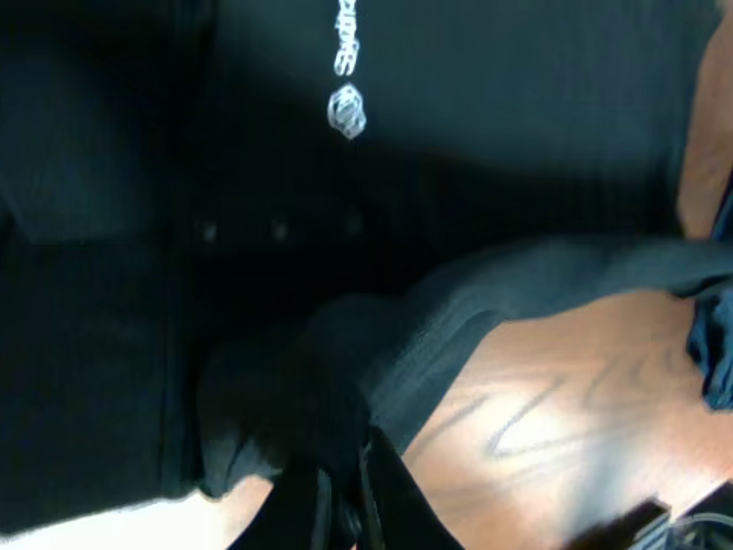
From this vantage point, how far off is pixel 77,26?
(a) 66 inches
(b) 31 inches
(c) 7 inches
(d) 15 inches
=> c
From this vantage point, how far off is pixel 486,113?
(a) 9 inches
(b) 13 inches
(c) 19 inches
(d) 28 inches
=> b
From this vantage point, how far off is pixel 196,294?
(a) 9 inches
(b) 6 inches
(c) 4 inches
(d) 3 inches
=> a
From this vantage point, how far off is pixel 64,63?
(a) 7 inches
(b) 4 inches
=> a
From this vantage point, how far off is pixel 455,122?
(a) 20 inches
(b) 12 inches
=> b
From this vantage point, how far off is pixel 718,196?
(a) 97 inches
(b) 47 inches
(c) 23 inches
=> c
